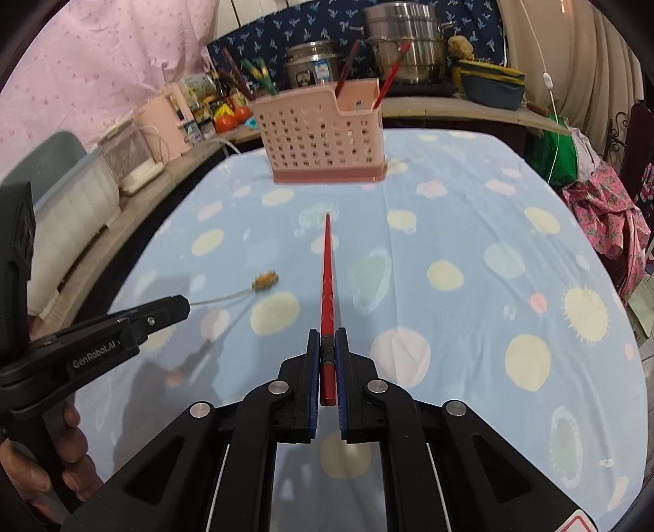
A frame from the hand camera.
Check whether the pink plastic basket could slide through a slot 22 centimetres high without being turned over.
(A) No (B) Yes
B
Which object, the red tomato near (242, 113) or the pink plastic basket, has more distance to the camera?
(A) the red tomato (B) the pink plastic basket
A
